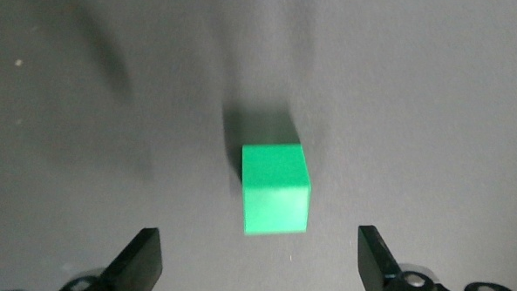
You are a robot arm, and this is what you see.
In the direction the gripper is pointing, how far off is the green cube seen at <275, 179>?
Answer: 0.5 in
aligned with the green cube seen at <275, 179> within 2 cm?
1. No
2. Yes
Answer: 1
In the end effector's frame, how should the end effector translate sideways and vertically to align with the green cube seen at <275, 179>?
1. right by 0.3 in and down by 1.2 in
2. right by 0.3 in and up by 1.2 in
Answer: 2
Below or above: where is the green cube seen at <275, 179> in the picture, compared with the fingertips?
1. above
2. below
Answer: 1
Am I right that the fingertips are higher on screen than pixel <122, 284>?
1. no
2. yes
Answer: 2
